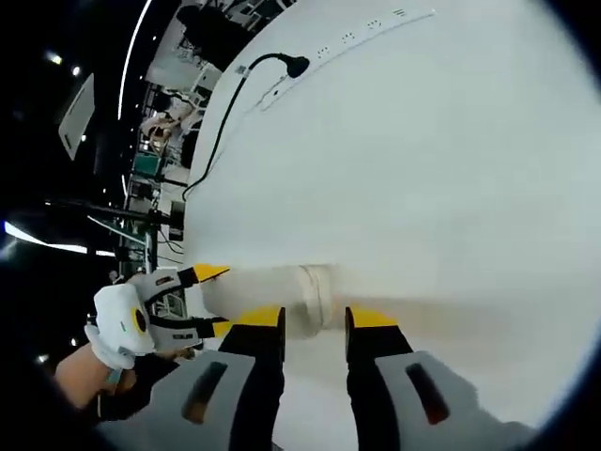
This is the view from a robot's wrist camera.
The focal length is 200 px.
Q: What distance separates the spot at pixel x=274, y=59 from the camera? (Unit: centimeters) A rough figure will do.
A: 30 cm, roughly.
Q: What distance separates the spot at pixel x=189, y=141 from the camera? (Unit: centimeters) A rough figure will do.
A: 188 cm, roughly.
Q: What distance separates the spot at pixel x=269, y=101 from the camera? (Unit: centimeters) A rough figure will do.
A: 27 cm, roughly.
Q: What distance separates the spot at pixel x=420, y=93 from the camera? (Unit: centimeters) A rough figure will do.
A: 12 cm, roughly.
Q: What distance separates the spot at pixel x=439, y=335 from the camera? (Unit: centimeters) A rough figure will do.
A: 9 cm, roughly.
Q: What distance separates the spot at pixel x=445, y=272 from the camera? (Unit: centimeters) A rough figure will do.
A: 10 cm, roughly.
